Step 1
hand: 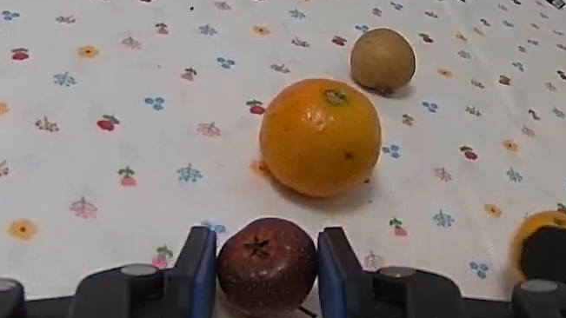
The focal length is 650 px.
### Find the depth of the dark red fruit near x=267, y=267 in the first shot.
~141 millimetres.

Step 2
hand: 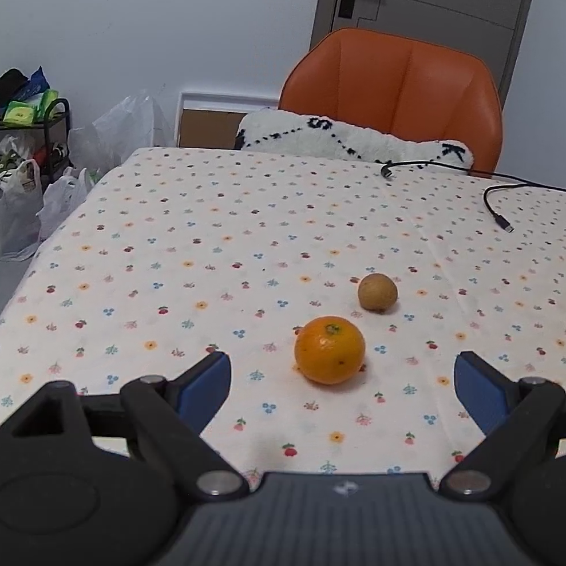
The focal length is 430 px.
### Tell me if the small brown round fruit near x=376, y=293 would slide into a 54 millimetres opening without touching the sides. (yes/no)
Yes.

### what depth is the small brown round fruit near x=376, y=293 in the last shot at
~290 millimetres.

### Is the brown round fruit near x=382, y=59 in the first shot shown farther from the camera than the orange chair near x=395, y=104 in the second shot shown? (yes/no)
No.

